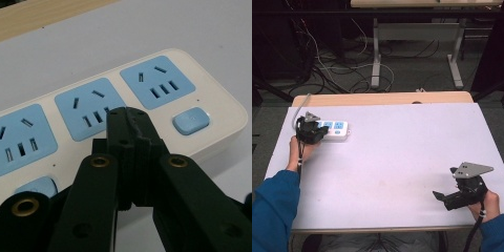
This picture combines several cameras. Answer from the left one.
how wide would u say the blue switch button seen at x=190, y=121 is
Report lengths in cm. Digits only.

1.2

